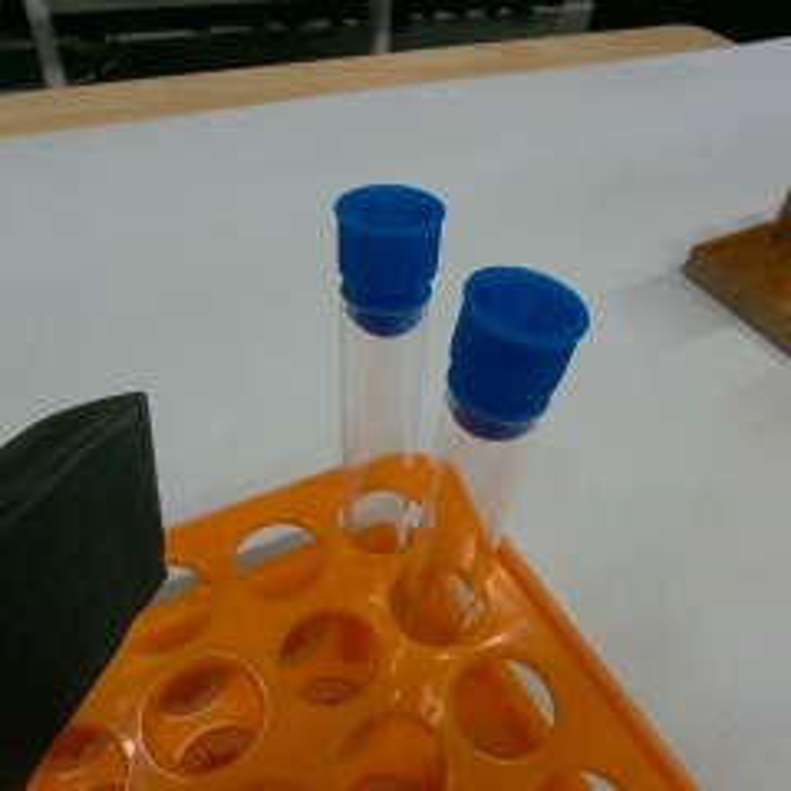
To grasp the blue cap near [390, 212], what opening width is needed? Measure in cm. approximately 1.5 cm
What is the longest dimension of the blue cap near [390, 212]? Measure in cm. approximately 2.3 cm
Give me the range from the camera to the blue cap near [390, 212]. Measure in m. approximately 0.109 m
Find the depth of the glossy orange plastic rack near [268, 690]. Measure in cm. approximately 12.1 cm
